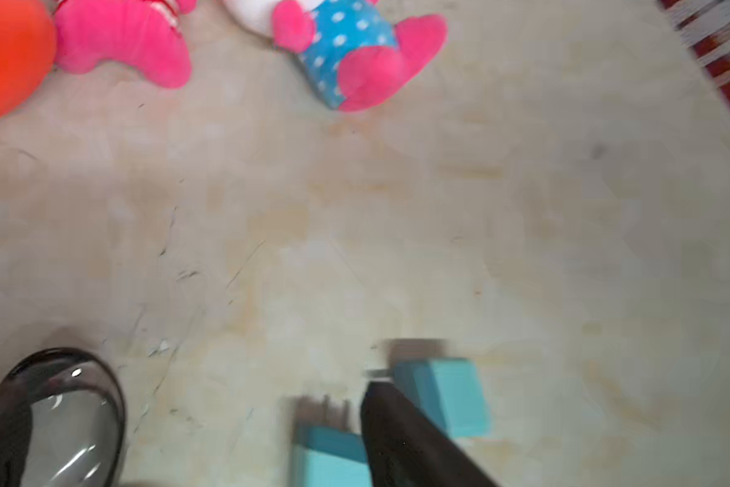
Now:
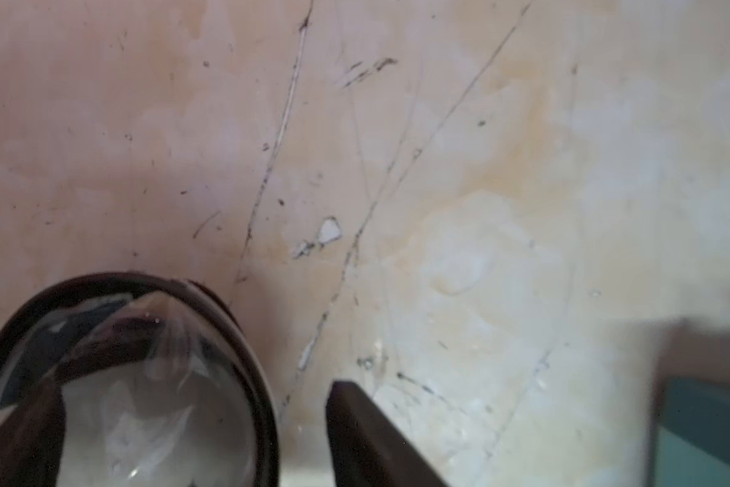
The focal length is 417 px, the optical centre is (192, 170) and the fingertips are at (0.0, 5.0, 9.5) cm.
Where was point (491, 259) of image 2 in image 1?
[231, 364]
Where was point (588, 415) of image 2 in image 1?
[268, 441]
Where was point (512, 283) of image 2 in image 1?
[239, 376]
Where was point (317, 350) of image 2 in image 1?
[152, 404]
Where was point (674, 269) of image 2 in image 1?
[302, 373]
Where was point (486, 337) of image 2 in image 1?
[228, 401]
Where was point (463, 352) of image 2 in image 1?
[217, 408]
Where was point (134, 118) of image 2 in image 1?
[82, 284]
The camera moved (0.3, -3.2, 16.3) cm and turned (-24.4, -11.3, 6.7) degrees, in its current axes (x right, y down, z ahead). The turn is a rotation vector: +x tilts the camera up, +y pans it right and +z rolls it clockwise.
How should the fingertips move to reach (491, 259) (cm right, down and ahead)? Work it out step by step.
Same point in image 1: (231, 364)
Lens distortion: small
Corrected for the turn = (231, 364) rotated by (24.4, 11.3, -6.7) degrees = (321, 167)
Parallax in x = 321 - 491 = -170 px
Pixels from centre = 321 - 192 = 129 px
Depth = (focal length * move right - pixels from centre * move ahead) / parallax = (417 * 0.3 - 129 * 16.3) / (-170) = (125.1 - 2102.7) / (-170) = -1977.6 / (-170) = 11.6 cm
Right of the camera ~ 8.3 cm
Down from the camera ~ 2.3 cm
Offset = (right, down, depth) - fingertips = (8.3, 2.3, 11.6) - (0.0, 5.0, 9.5) = (8.3, -2.7, 2.1) cm
Would closing now pinch that exact spot? no
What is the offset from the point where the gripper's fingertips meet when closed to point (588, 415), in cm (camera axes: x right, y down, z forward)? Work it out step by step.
Same point in image 1: (268, 441)
Lens distortion: small
Corrected for the turn = (268, 441) rotated by (24.4, 11.3, -6.7) degrees = (358, 228)
Parallax in x = 358 - 588 = -230 px
Pixels from centre = 358 - 192 = 166 px
Depth = (focal length * move right - pixels from centre * move ahead) / parallax = (417 * 0.3 - 166 * 16.3) / (-230) = (125.1 - 2705.8) / (-230) = -2580.7 / (-230) = 11.2 cm
Right of the camera ~ 10.6 cm
Down from the camera ~ 6.2 cm
Offset = (right, down, depth) - fingertips = (10.6, 6.2, 11.2) - (0.0, 5.0, 9.5) = (10.6, 1.2, 1.7) cm
Would closing now pinch that exact spot? no
